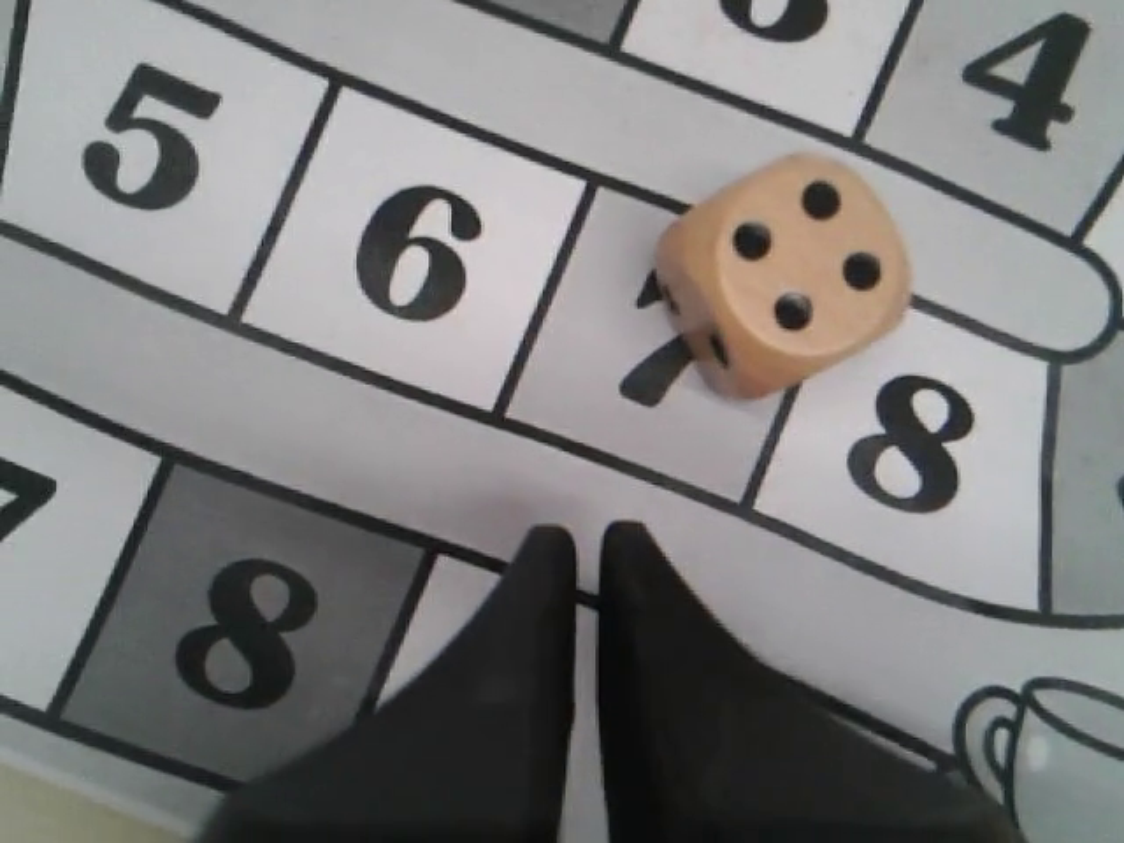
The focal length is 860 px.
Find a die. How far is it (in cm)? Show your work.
Location: (782, 273)
Edge pixels: (675, 327), (890, 220)
Size in pixels = sqrt((890 - 675)^2 + (327 - 220)^2) = 240 px
True size ≈ 3.7 cm
Distance from the camera = focal length * true size / size in pixels = 860 * 3.7 / 240 = 13.3 cm
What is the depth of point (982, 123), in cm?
15.3
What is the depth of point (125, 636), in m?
0.142
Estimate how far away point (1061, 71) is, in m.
0.154
